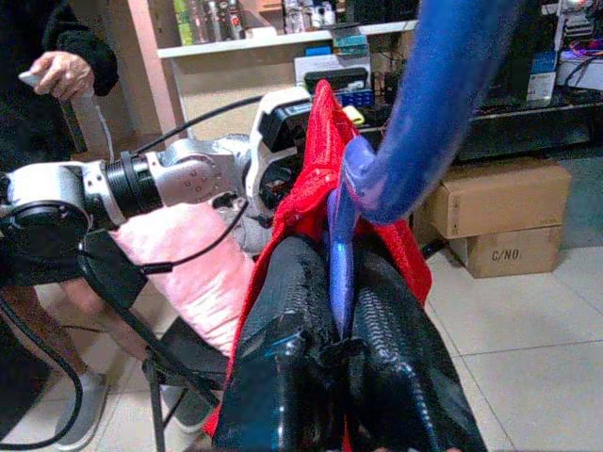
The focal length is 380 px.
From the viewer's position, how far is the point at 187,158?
14.08 inches

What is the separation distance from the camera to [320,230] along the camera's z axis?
0.089m

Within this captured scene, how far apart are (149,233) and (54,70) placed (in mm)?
356

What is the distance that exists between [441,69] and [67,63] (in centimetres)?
88.7

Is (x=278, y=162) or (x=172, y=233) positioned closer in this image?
(x=278, y=162)

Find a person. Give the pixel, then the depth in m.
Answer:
(57,65), 0.728 m

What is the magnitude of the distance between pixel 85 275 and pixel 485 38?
0.748 metres

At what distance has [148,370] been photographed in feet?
2.656

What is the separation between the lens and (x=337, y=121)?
0.403 ft

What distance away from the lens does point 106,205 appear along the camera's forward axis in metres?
0.345

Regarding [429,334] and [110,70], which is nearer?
[429,334]

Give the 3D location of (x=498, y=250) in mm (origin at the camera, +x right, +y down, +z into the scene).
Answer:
(669, 94, 1262)

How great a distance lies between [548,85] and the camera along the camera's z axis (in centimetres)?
110.9

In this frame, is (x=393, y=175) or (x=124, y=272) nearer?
(x=393, y=175)

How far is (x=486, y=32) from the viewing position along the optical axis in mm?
51

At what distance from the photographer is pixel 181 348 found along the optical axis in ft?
2.819

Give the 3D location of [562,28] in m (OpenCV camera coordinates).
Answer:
(0.814, -0.598, 1.164)

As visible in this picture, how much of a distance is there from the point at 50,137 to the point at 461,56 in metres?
1.001
